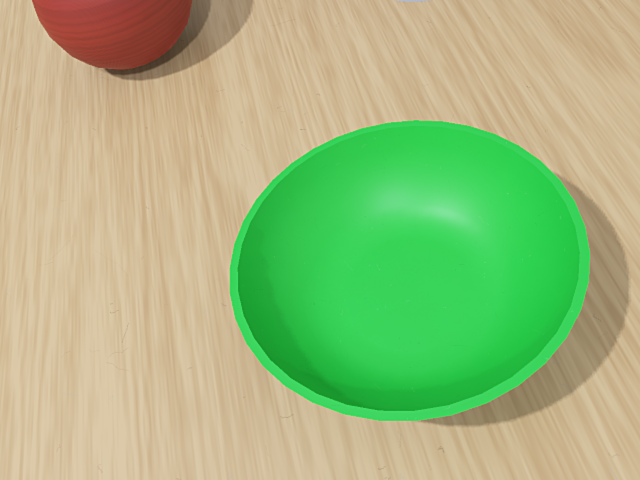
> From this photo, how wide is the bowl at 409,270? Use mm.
The bowl at 409,270: about 117 millimetres.
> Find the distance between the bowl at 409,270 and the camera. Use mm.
The depth is 248 millimetres.
